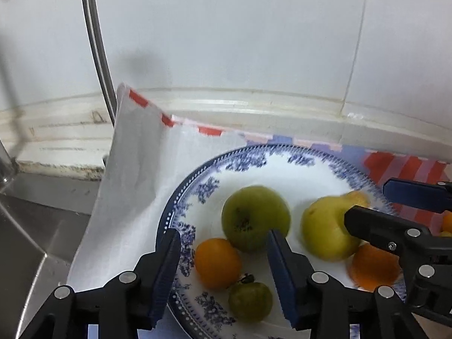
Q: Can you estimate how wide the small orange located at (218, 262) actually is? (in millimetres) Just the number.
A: 31
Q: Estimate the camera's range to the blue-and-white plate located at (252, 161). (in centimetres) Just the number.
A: 23.6
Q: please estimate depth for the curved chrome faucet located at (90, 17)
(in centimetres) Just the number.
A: 10.9
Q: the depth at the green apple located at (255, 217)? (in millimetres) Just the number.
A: 147
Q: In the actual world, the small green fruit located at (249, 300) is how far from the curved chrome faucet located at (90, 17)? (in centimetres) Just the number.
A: 21.2
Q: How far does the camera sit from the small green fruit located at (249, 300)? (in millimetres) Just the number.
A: 125
